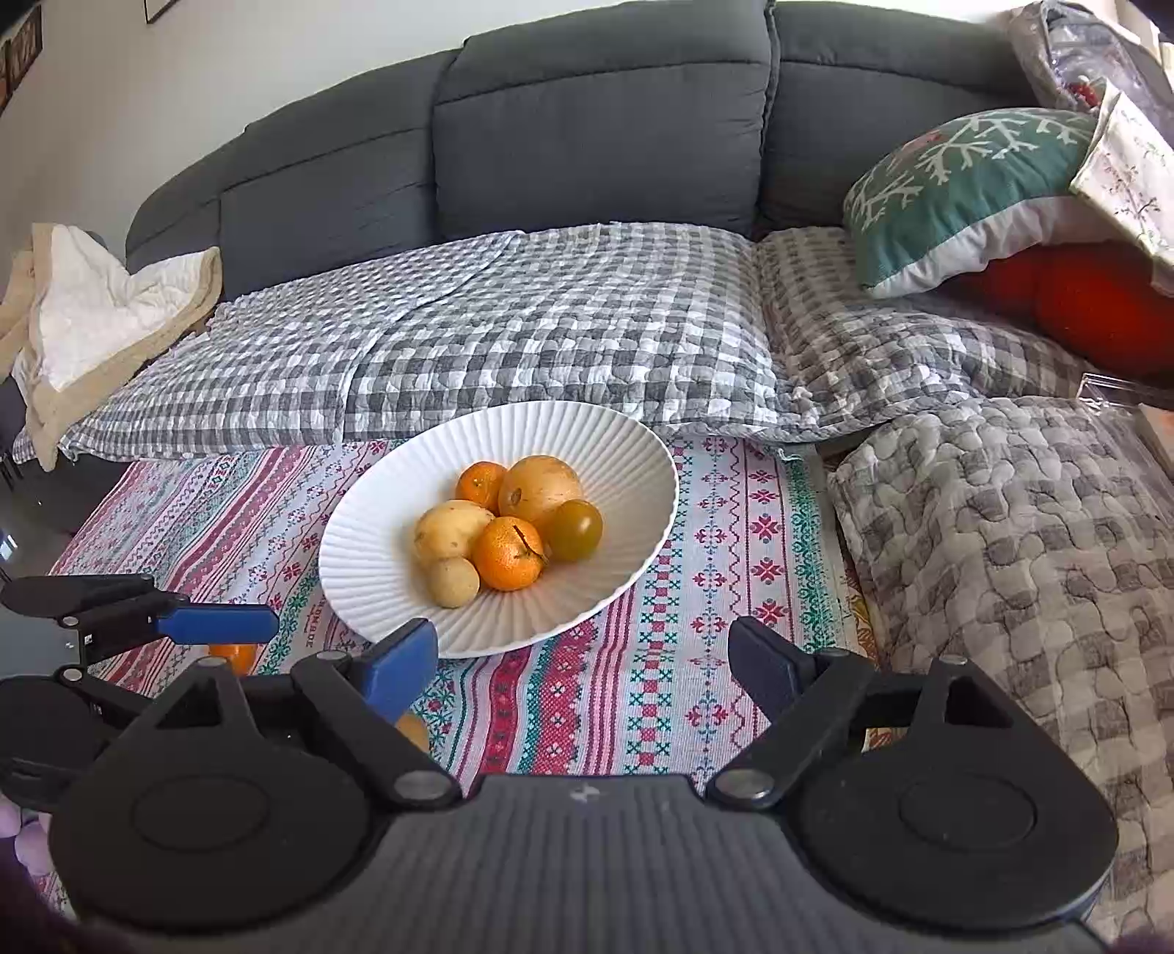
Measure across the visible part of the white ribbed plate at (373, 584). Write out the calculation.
Real span: about 20.6 cm
Edges: (328, 599), (670, 458)
Apparent span = sqrt((670 - 328)^2 + (599 - 458)^2) = 370 px
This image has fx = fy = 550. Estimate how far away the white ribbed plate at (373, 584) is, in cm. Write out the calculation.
Distance from the camera = focal length * real span / apparent span = 550 * 20.6 / 370 = 30.6 cm
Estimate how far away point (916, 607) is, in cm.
22.6
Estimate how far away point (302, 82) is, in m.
0.910
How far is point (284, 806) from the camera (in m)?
0.047
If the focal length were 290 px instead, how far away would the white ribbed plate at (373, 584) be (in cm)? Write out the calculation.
Distance from the camera = focal length * real span / apparent span = 290 * 20.6 / 370 = 16.1 cm
